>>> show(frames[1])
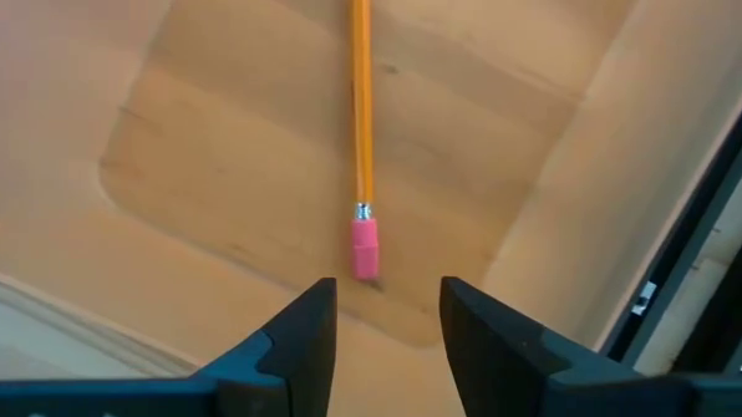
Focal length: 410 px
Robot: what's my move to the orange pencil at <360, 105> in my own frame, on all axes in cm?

left by 0.9 cm / up by 4.4 cm / forward by 7.2 cm

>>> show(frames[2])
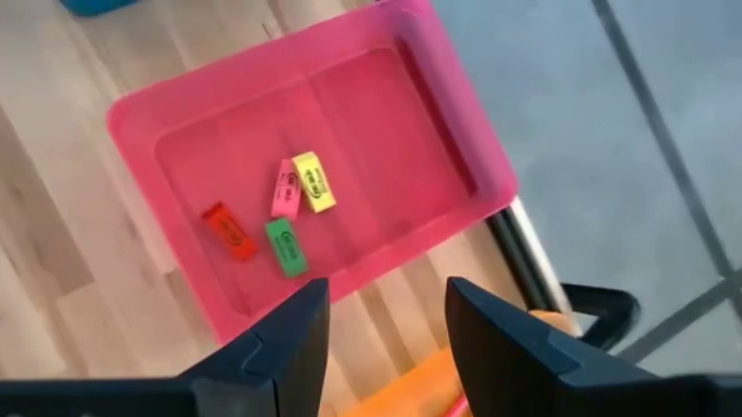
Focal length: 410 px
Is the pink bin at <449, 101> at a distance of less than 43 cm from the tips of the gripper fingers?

yes

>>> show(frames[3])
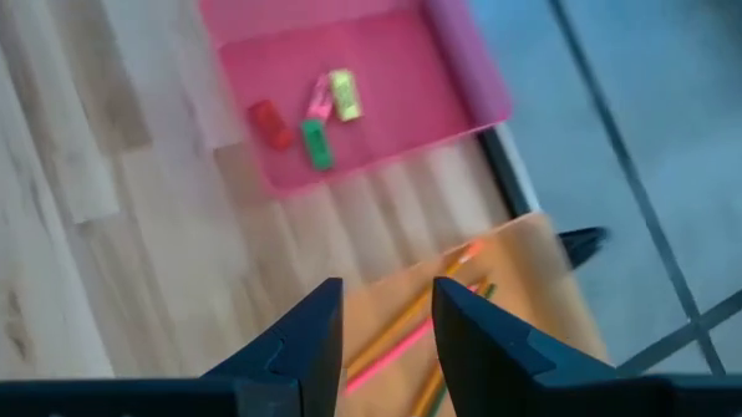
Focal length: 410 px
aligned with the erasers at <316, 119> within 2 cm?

no

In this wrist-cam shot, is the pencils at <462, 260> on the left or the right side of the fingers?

right

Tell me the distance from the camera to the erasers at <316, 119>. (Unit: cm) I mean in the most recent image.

39.8 cm

